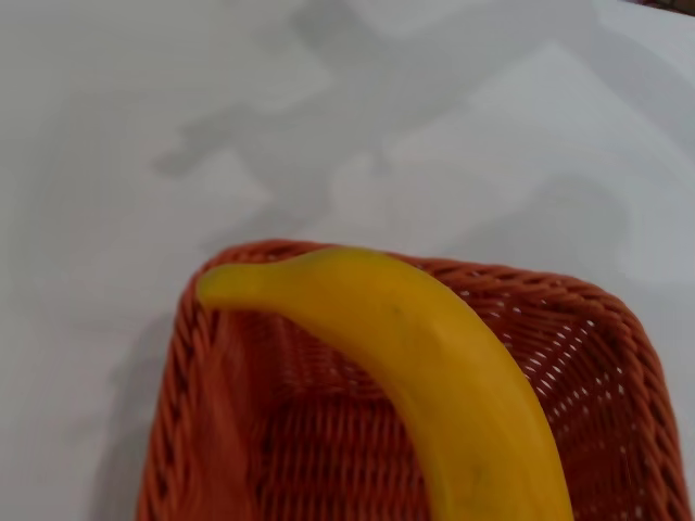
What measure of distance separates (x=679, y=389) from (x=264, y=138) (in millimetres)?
287

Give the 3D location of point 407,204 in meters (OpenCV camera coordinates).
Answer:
(0.043, -0.037, 0.416)

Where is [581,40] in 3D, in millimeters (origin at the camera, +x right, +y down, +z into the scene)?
(187, -174, 520)

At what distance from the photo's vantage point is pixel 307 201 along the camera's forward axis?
16.04 inches

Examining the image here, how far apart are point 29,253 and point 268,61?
20.9cm

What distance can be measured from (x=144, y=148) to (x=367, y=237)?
0.149 metres

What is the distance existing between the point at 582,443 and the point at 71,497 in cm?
23.6

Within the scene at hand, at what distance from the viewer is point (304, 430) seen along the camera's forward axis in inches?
12.78

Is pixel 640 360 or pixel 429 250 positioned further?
pixel 429 250

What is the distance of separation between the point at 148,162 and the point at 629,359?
0.948 feet

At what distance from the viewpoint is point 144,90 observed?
0.437m

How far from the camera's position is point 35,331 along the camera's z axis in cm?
34.2

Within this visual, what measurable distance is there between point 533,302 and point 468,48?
26.6 centimetres

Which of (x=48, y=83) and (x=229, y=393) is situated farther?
(x=48, y=83)

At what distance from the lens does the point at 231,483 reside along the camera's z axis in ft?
0.960

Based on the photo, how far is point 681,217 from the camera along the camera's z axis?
17.25 inches

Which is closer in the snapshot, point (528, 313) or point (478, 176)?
point (528, 313)

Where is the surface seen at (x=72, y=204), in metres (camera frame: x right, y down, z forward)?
(-0.154, -0.034, 0.383)

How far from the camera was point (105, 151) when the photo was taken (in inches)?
16.01

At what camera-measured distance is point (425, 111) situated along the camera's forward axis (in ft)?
1.508

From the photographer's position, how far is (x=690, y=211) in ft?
1.450
